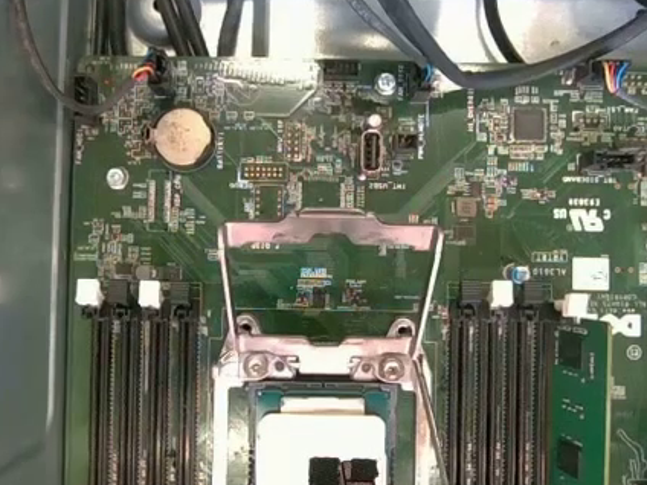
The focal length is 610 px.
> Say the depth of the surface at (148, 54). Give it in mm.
197 millimetres
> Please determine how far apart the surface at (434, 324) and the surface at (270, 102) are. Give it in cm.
9.7 centimetres
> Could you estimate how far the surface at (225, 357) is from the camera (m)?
0.207 metres
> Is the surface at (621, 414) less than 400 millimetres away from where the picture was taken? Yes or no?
Yes
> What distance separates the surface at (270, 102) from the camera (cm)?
21.6 centimetres
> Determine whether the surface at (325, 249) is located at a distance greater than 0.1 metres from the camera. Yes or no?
Yes
